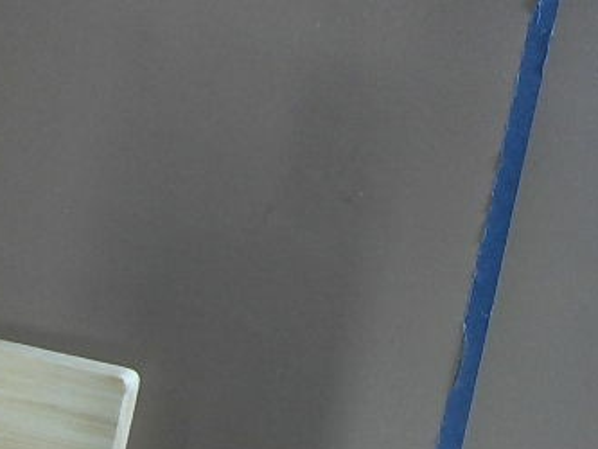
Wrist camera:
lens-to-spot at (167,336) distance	359 mm.
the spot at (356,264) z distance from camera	348 mm.
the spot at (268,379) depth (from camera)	354 mm.
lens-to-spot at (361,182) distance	347 mm.
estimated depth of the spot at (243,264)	354 mm.
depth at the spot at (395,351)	346 mm.
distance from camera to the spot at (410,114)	343 mm.
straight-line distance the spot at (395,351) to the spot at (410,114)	99 mm.
